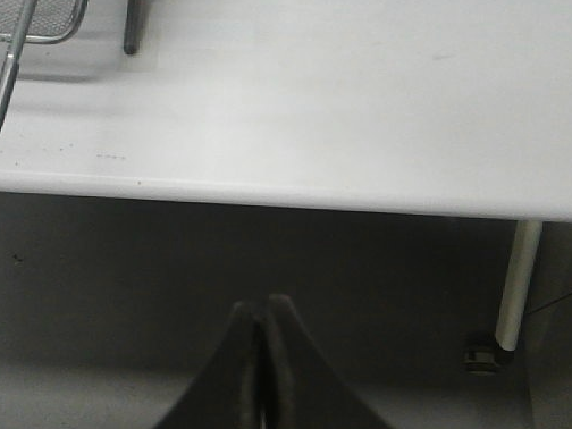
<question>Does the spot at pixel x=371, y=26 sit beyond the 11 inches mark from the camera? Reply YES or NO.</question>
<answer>YES</answer>
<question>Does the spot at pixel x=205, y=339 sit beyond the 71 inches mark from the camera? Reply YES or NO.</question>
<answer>NO</answer>
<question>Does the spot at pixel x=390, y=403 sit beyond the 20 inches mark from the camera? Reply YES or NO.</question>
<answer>YES</answer>
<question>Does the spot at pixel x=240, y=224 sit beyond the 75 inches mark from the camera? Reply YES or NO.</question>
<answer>NO</answer>
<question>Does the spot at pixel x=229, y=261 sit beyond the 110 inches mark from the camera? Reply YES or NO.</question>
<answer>NO</answer>
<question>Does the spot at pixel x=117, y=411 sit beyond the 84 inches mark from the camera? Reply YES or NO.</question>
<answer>NO</answer>
